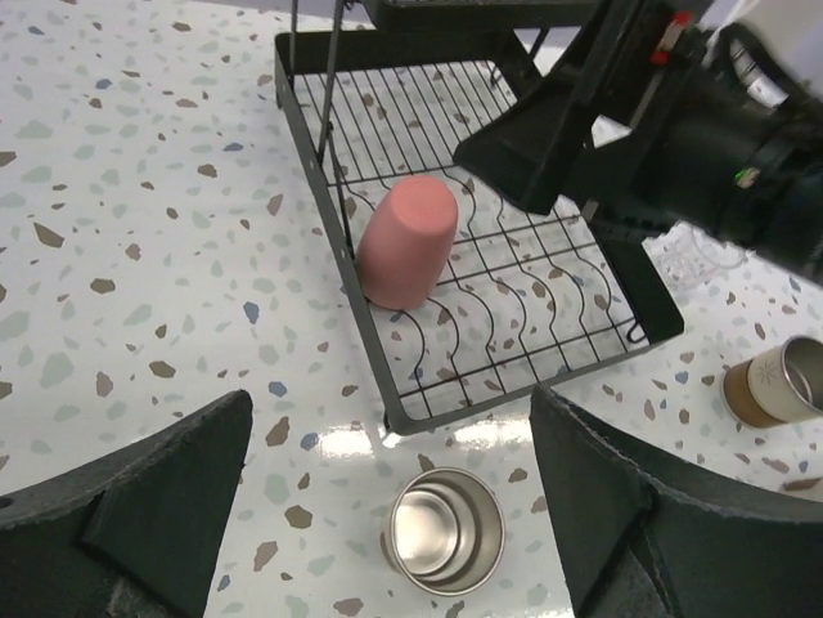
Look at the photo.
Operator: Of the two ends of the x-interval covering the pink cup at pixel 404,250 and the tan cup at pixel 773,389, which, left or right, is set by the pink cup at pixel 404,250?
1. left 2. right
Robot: 1
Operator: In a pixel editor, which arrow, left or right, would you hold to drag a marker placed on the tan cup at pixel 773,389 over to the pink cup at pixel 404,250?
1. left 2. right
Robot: 1
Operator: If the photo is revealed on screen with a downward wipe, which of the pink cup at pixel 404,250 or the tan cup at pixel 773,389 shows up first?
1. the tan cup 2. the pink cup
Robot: 2
